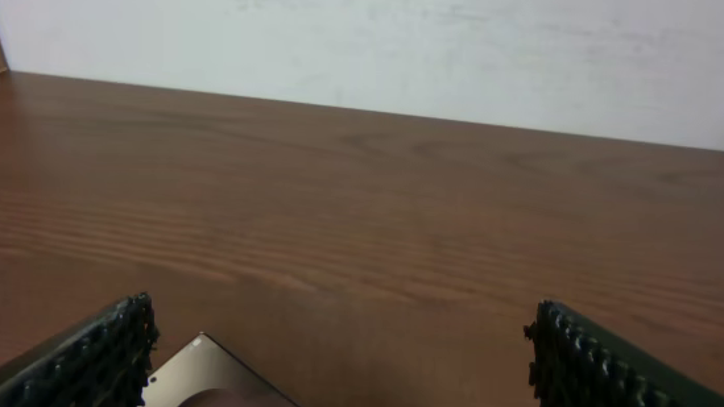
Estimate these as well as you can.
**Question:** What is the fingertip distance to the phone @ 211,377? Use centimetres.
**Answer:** 18.7 cm

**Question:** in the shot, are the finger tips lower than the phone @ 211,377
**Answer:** no

